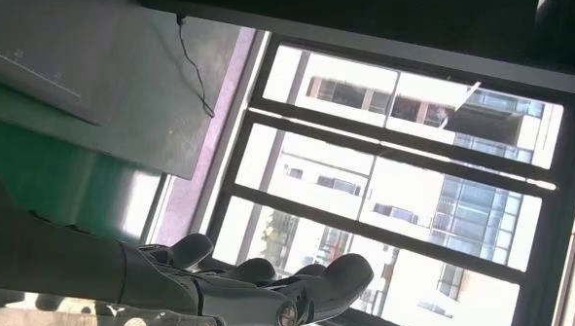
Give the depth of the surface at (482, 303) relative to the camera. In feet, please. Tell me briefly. Around 5.1 feet.
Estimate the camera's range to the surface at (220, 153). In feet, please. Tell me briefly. About 5.4 feet from the camera.
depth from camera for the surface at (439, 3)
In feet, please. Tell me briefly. I'd say 1.1 feet.
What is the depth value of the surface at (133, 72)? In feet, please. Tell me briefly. Its depth is about 1.4 feet.
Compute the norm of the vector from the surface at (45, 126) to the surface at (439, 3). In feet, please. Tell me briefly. About 1.1 feet.
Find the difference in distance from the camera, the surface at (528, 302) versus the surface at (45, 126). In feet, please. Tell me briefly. The gap is 3.9 feet.
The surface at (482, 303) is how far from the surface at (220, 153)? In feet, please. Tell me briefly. Best guess: 3.6 feet.
